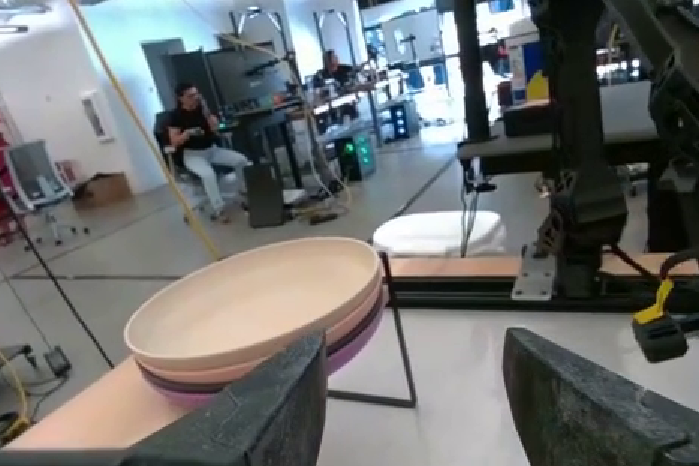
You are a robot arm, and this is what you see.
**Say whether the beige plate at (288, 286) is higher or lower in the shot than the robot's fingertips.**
Higher.

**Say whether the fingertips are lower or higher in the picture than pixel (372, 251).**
Lower.

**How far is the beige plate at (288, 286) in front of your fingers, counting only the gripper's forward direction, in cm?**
28.4 cm.

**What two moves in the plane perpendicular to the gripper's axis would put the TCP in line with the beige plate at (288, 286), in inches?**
Left 3.3 in, down 3.7 in.

